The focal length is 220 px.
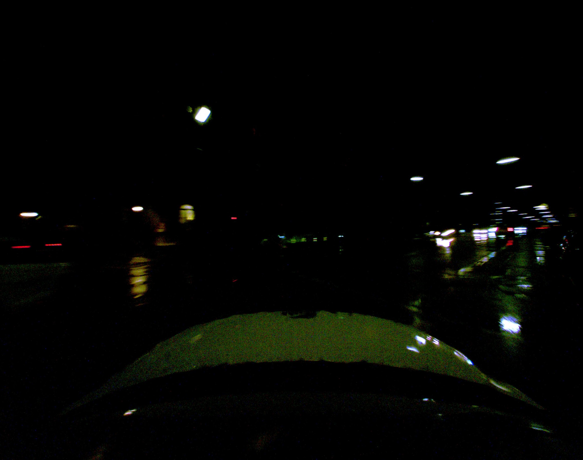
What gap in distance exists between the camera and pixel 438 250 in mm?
14572

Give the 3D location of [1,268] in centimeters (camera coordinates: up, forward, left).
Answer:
(-57, 314, 424)

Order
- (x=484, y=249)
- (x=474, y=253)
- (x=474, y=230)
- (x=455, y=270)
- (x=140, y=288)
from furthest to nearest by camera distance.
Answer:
(x=474, y=230), (x=484, y=249), (x=474, y=253), (x=455, y=270), (x=140, y=288)

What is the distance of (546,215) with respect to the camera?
21.1m

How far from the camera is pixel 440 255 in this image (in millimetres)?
11853

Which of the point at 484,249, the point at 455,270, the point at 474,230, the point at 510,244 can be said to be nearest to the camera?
the point at 455,270

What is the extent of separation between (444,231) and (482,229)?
80.6 ft

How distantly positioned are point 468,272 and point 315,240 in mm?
16383

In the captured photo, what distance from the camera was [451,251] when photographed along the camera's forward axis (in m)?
13.5

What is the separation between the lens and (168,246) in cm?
2182

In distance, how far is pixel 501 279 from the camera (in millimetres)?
6623

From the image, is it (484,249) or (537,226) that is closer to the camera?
(484,249)

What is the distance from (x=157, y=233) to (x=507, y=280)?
85.5ft

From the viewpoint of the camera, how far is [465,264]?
9.16m

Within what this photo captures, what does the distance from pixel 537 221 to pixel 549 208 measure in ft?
4.71

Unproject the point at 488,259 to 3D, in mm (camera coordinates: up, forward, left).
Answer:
(-1432, 10271, -9099)

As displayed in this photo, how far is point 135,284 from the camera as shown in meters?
6.33

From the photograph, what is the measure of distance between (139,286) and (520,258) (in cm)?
1617

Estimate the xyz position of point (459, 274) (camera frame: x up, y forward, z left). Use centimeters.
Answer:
(-151, 721, -543)

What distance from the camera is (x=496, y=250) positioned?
14.8 metres

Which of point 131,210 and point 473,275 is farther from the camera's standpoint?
point 131,210

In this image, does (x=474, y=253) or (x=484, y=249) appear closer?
(x=474, y=253)

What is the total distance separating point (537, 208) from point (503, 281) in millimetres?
23327
